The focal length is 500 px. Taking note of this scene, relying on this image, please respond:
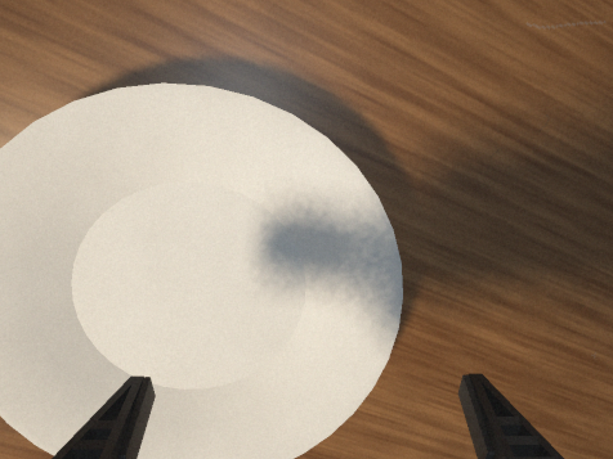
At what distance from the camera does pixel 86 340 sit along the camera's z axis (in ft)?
0.584

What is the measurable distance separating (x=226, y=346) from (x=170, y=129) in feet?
0.271

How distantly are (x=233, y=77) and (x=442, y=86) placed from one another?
7.0 cm

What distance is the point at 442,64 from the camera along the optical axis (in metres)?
0.165

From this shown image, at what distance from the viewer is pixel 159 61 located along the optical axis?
0.155 m

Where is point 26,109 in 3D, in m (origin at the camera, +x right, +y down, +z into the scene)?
(-0.087, -0.037, 0.156)

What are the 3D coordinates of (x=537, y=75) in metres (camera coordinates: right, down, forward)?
(0.080, -0.053, 0.170)

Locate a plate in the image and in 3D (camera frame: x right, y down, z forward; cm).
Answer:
[186,277], at (-4.2, 1.7, 17.5)

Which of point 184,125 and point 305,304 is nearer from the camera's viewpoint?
point 184,125

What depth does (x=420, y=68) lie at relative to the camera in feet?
0.541

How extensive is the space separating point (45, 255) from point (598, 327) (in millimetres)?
214

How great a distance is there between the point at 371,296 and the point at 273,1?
0.101m

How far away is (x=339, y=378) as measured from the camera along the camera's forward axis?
18.3 cm

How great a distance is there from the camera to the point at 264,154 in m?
0.155

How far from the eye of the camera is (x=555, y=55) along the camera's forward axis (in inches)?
6.63

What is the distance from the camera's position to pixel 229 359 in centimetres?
18.8

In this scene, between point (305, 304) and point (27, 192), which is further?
point (305, 304)
